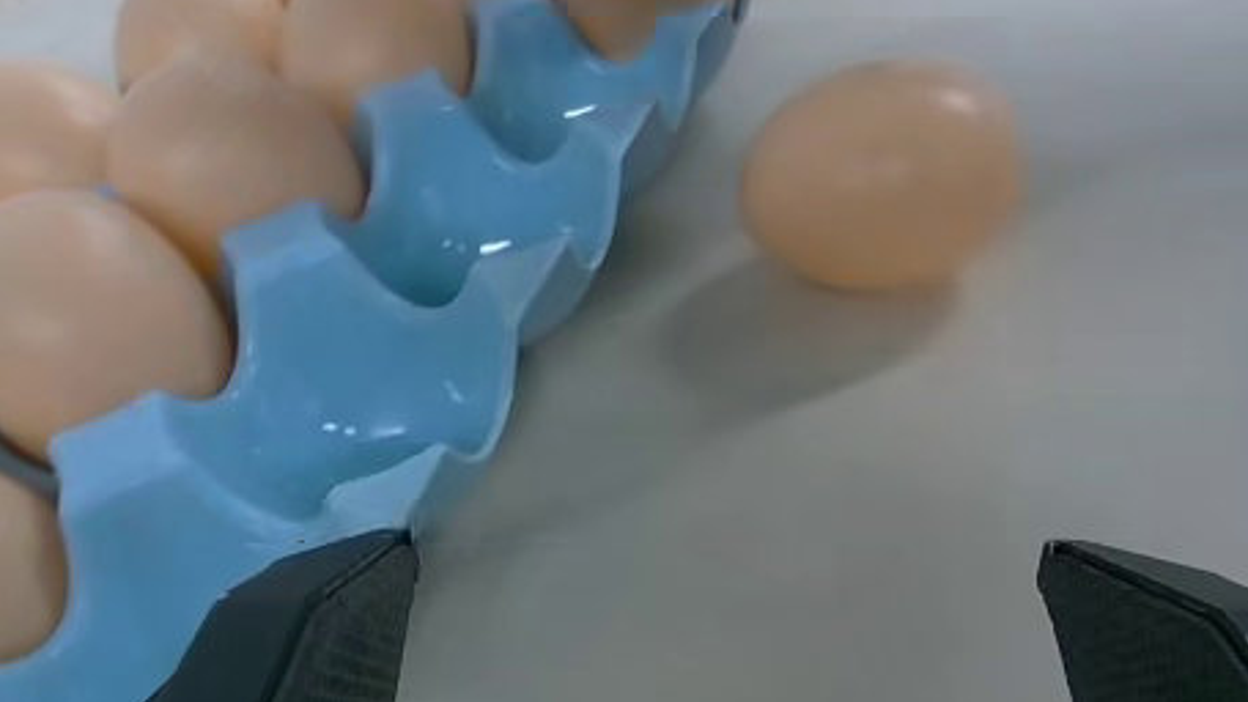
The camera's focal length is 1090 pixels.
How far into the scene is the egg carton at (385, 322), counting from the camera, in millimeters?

179 millimeters.

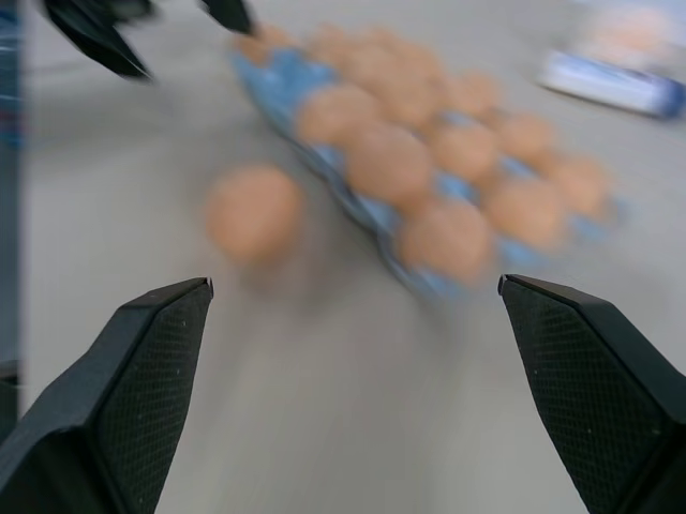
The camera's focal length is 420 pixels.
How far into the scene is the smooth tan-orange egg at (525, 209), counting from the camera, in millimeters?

211 millimeters.

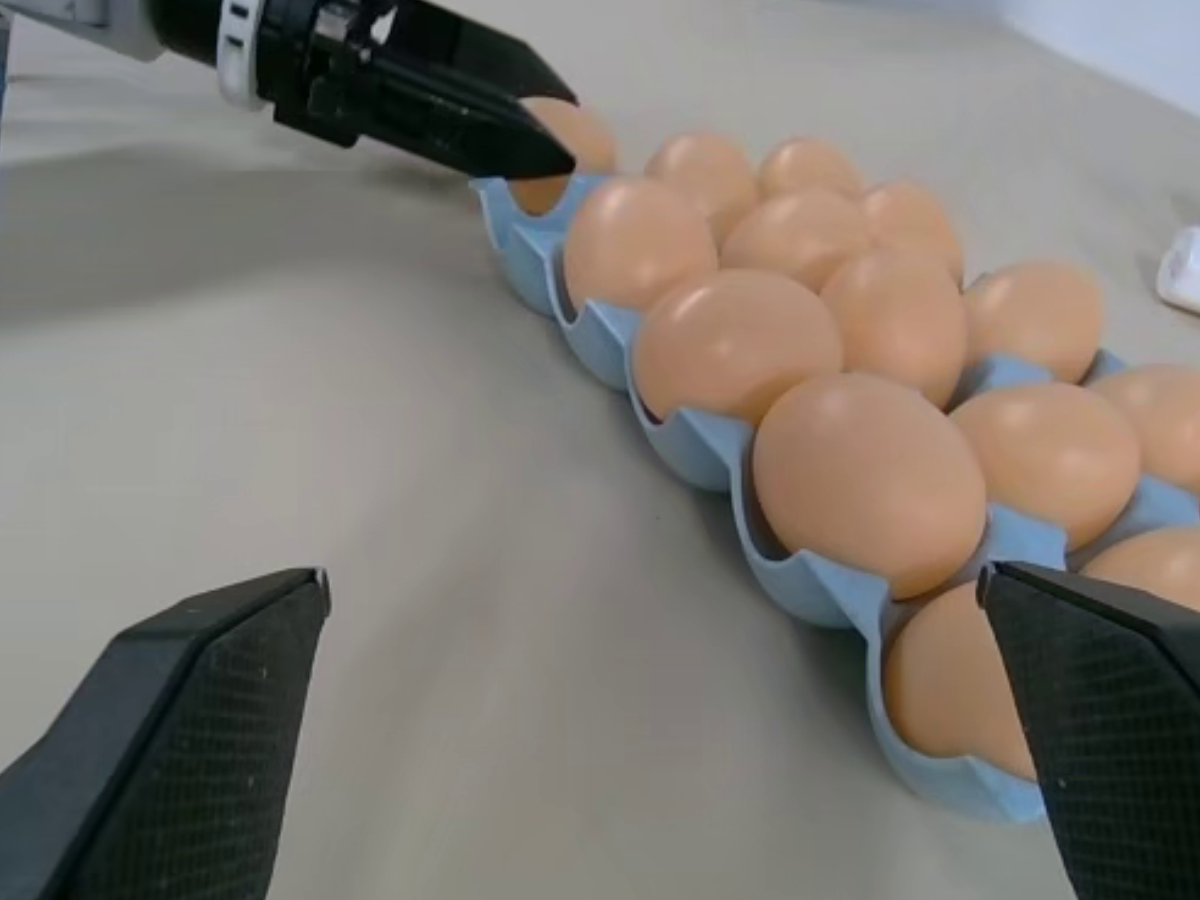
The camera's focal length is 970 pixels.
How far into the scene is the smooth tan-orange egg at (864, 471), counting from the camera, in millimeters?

189 millimeters.

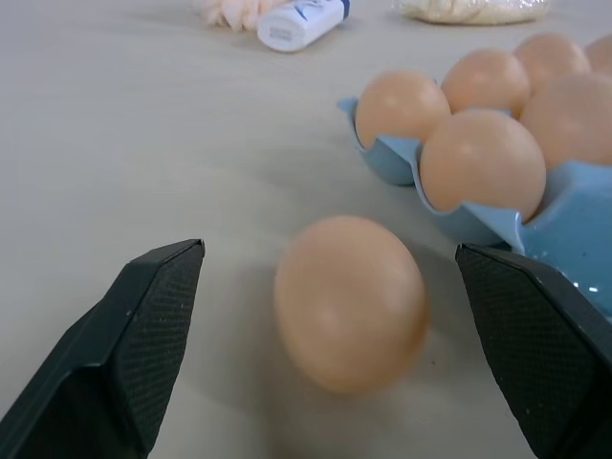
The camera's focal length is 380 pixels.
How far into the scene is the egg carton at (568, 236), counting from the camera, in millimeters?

119 millimeters.

